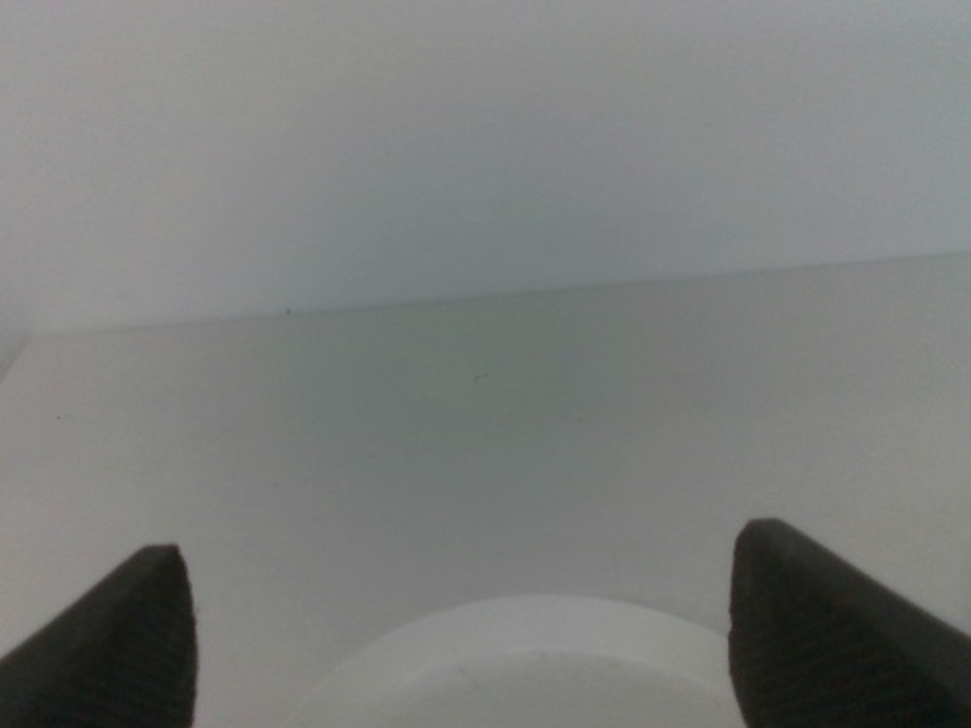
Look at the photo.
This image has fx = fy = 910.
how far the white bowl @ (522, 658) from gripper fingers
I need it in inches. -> approximately 9.6 in
